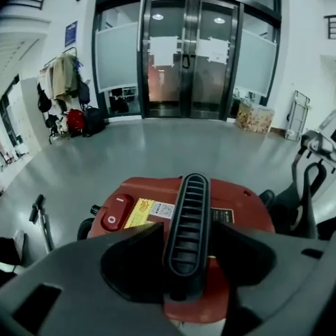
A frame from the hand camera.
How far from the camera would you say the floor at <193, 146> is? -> Approximately 46.0 in.
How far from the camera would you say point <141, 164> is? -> Approximately 37.7 in.
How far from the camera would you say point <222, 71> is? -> Approximately 55.0 in.
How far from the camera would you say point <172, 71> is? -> Approximately 60.7 in.
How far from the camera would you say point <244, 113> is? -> Approximately 60.1 in.
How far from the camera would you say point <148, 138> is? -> Approximately 54.1 in.
